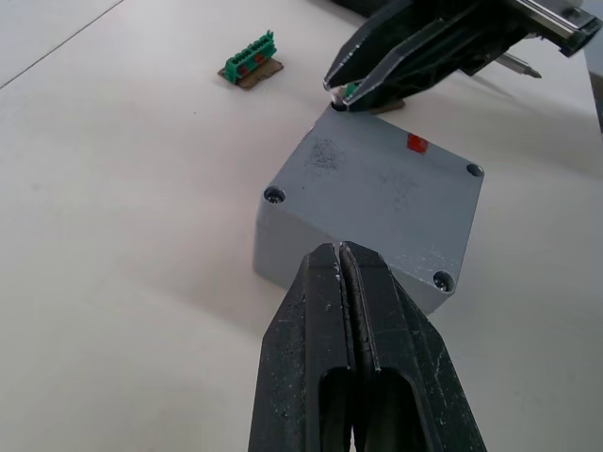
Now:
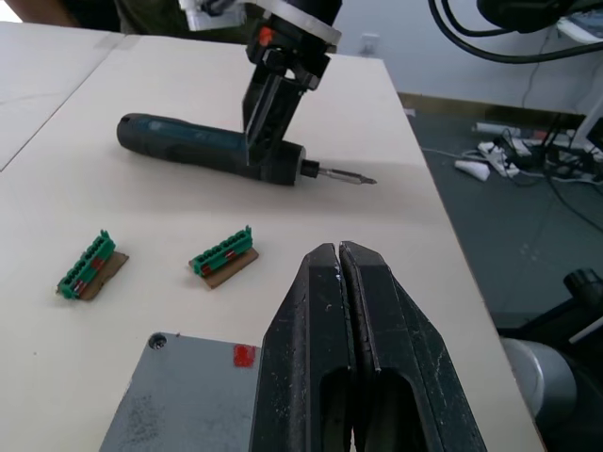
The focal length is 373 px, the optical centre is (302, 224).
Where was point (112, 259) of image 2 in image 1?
[269, 63]
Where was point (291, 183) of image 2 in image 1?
hidden
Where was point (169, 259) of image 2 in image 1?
[320, 80]
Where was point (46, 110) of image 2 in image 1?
out of view
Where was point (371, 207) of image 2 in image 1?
[529, 99]
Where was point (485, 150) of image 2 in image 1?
out of view
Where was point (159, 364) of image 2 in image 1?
[340, 122]
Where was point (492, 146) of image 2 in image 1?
out of view
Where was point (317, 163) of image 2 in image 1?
hidden
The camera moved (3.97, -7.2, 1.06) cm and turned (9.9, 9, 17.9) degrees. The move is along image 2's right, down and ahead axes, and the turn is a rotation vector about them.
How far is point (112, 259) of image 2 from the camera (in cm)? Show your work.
Match in image 1: (269, 63)
Lens distortion: small
With the camera's turn undone = (269, 63) rotated by (-9.9, -9, -17.9) degrees = (175, 156)
Disparity in y = 156 − 259 = -103 px
Pixels from centre = 156 − 224 = -68 px
Depth = (focal length × move down − pixels from centre × move ahead) / disparity = (373 × (-7.2) − (-68) × 1.06) / (-103) = (-2685.6 − (-72.08)) / (-103) = -2613.52 / (-103) = 25.4 cm
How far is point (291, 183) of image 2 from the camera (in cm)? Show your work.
Match in image 1: hidden, so can't triangulate
Depth by eye ≈ 30.9 cm
